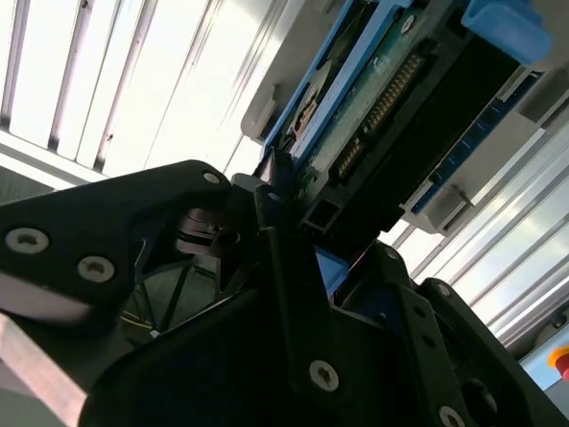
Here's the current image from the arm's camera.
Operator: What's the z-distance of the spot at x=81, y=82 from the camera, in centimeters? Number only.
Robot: 29.9
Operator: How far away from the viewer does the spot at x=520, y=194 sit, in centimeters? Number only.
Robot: 34.1
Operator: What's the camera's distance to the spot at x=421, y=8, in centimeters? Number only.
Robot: 10.4
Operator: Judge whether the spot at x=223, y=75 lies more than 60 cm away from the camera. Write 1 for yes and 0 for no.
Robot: 0
